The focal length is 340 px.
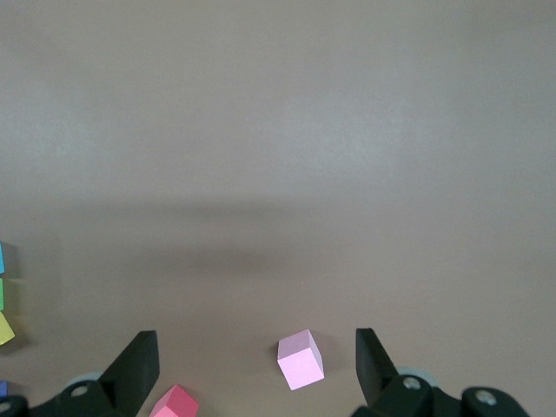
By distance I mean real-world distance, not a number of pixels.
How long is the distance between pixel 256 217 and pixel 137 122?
260 mm

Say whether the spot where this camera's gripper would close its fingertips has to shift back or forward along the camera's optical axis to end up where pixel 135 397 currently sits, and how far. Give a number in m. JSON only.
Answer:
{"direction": "back", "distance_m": 0.038}

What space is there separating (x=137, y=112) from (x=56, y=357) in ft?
1.59

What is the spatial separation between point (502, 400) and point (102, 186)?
0.63m

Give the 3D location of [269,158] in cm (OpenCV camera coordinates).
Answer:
(-1.7, -8.7, 57.1)

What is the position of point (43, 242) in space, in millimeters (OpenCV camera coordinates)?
(-427, 60, 602)

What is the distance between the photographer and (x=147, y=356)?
13.7 centimetres

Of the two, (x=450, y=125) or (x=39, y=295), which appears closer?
(x=450, y=125)

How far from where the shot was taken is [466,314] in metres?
0.59

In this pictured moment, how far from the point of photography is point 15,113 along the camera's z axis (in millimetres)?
576

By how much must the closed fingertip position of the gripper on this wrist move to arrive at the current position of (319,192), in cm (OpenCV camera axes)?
(7.8, -9.0, 41.1)

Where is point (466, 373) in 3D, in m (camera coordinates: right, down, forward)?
(0.341, 0.300, 0.607)

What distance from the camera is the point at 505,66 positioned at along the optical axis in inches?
21.30

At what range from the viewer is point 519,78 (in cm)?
54.3

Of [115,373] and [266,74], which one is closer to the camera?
[115,373]

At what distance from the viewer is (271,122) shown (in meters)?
0.56

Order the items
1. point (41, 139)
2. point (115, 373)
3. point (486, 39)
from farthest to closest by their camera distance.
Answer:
point (41, 139) → point (486, 39) → point (115, 373)

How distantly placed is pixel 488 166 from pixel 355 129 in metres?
0.23

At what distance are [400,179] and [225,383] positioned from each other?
1.601 feet

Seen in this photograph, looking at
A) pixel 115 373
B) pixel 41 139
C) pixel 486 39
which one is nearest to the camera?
pixel 115 373

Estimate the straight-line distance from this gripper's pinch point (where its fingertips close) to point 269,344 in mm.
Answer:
486

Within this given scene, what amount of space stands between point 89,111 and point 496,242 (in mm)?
736

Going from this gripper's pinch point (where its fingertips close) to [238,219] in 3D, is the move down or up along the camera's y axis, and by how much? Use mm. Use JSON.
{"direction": "up", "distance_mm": 43}

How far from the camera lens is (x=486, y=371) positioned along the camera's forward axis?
60.5 centimetres

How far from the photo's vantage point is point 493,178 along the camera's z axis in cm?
56.3

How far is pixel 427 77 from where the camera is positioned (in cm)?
54.7

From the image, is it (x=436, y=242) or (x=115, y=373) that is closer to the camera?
(x=115, y=373)
